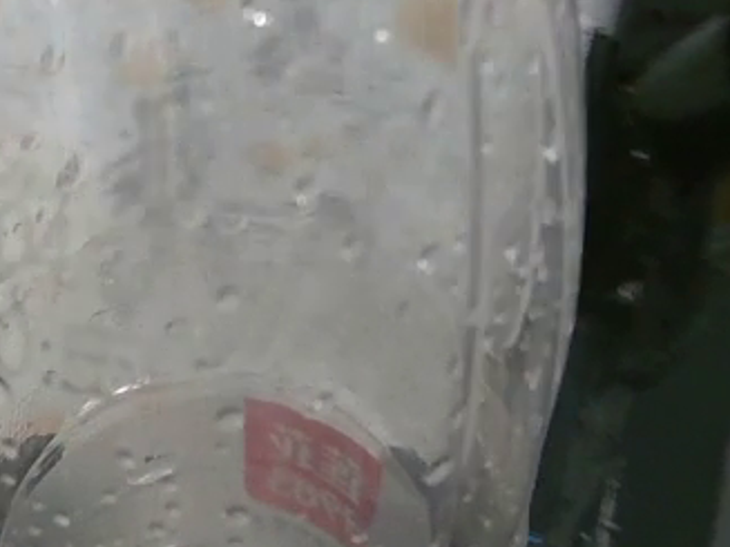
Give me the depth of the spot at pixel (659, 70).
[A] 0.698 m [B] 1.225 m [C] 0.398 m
C
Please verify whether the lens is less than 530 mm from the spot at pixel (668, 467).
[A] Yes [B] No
A
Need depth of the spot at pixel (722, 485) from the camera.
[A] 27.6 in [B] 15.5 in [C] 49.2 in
B
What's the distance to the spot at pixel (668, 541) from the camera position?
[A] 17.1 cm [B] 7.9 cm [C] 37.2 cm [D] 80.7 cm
C
